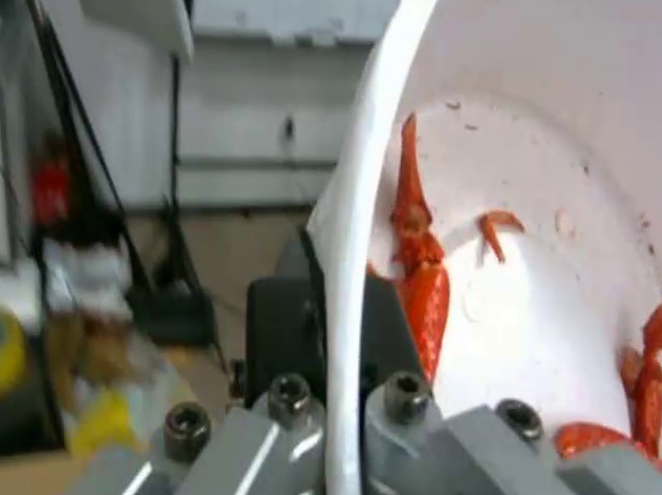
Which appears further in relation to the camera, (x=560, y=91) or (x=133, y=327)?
(x=133, y=327)

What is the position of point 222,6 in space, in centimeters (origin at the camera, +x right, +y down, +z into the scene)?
(-52.2, -86.3, 242.5)

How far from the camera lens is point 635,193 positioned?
0.830 feet

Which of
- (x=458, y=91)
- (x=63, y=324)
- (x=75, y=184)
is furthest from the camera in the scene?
(x=75, y=184)

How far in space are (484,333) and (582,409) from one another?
4.9 cm

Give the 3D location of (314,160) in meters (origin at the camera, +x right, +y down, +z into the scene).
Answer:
(-0.110, -0.387, 3.064)

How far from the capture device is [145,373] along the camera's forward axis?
163.9 cm

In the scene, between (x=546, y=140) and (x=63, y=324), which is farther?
(x=63, y=324)

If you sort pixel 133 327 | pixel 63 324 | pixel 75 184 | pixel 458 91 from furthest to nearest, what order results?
pixel 75 184 → pixel 133 327 → pixel 63 324 → pixel 458 91

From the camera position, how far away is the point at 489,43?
0.719ft

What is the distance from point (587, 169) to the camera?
252 millimetres

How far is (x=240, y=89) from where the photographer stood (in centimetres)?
272.4

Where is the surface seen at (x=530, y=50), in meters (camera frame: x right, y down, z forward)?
(0.083, -0.062, 0.229)

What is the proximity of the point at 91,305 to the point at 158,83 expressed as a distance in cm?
117.3

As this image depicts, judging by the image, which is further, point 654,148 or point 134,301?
point 134,301

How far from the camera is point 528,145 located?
24.5 centimetres

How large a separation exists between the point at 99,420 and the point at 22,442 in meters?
0.553

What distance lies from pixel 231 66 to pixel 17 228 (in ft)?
4.368

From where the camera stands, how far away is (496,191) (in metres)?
0.239

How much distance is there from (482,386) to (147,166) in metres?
2.700

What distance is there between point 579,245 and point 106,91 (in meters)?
2.599

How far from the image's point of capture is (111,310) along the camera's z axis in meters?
1.725

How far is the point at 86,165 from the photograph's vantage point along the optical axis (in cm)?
242.4
